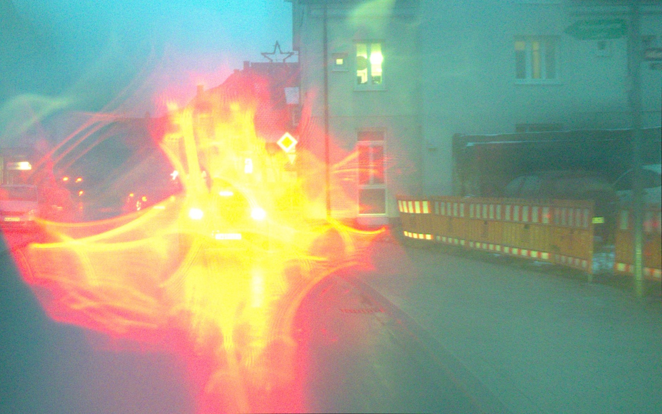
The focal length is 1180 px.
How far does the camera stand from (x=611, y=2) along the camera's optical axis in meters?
35.2

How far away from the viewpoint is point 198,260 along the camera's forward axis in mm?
22773

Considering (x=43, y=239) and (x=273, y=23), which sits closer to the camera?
(x=43, y=239)

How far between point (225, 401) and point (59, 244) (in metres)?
31.8

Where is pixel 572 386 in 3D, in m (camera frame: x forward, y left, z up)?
(8.49, -1.76, -1.31)

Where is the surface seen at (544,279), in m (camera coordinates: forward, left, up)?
(17.12, -3.13, -1.11)

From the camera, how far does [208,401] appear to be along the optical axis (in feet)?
26.3

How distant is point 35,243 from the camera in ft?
127

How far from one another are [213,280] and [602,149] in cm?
1170

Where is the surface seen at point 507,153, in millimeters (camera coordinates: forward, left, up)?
(29885, -4526, 1250)

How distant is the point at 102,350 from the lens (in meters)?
10.4

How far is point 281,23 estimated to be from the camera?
146 feet

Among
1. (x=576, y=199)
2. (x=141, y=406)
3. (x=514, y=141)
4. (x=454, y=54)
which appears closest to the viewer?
(x=141, y=406)

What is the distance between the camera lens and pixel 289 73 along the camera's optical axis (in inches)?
1760

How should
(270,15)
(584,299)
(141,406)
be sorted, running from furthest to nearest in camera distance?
(270,15)
(584,299)
(141,406)

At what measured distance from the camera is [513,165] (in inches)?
1177

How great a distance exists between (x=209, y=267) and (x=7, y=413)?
15.1 m

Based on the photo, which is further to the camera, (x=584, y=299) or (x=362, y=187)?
(x=362, y=187)

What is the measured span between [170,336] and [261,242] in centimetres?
1159

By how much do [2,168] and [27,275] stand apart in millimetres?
36252

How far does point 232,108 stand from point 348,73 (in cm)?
1061

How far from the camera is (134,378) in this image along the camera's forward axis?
8965mm

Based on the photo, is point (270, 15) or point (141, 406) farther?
point (270, 15)
